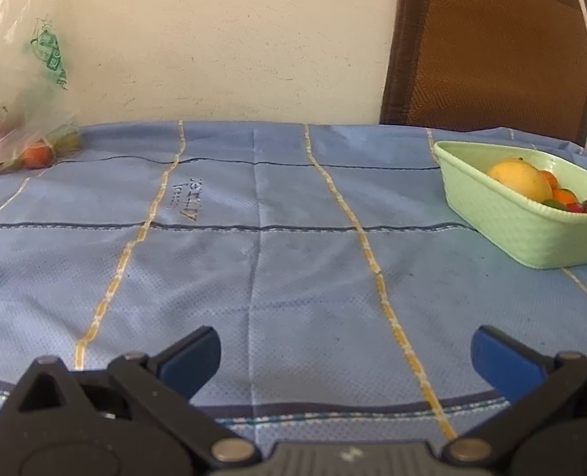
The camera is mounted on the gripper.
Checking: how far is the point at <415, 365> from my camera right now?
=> 17.9 cm
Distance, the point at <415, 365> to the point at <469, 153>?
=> 26.9 cm
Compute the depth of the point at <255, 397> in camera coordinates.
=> 15.9 cm
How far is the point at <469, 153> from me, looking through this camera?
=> 37.1 cm
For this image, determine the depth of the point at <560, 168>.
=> 36.7 cm
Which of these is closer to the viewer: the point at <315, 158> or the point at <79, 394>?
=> the point at <79, 394>
